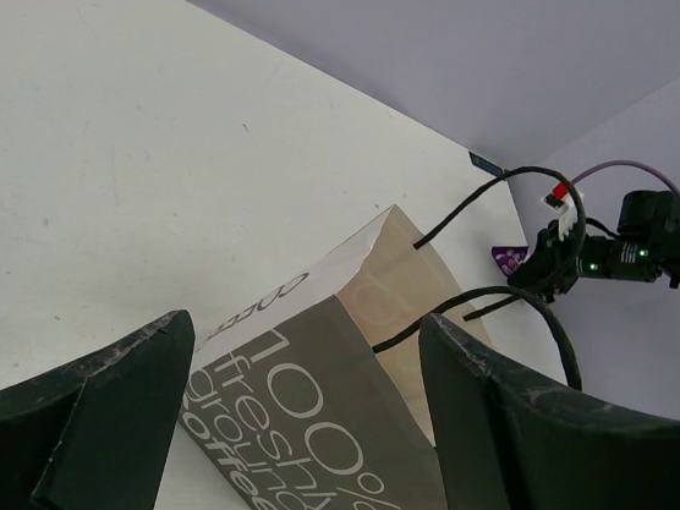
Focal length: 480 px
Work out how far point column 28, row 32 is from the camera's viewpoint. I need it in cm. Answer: 43.7
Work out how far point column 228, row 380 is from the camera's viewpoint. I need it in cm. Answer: 30.5
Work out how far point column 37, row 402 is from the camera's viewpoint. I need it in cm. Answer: 7.4
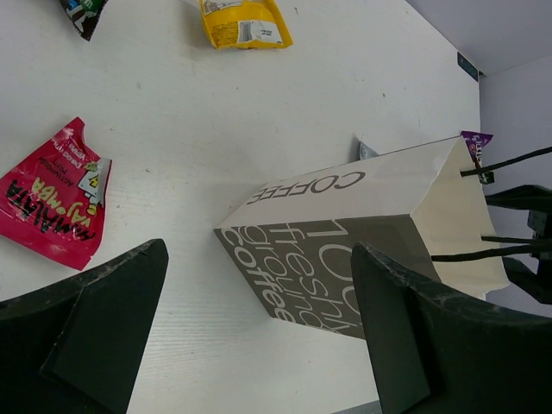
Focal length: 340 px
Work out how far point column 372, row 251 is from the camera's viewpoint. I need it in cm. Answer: 12.5
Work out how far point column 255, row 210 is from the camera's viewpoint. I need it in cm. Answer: 33.5
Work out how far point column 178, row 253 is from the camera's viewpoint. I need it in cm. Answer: 33.5
